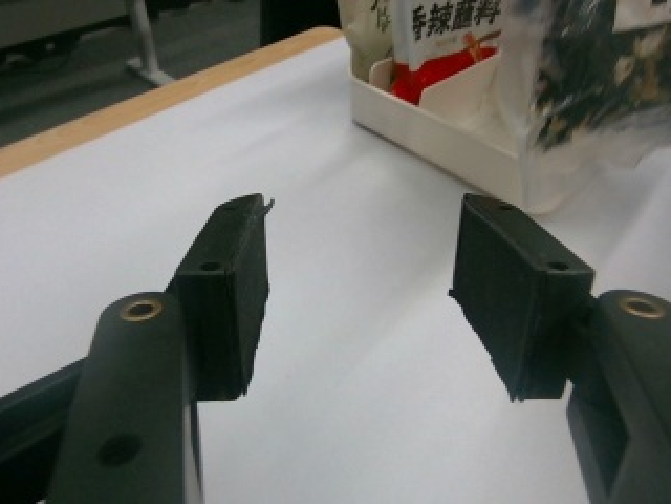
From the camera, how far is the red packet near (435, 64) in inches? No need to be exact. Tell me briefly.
Around 16 inches.
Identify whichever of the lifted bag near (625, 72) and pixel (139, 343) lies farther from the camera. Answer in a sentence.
The lifted bag near (625, 72) is farther.
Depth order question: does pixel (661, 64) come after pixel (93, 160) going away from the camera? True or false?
false
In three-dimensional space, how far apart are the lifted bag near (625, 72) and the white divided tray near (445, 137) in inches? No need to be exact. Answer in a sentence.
I get 7 inches.
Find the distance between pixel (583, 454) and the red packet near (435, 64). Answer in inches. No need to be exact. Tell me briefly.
About 16 inches, straight-line.
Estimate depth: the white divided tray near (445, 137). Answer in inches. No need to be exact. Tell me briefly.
Roughly 15 inches from the viewpoint.
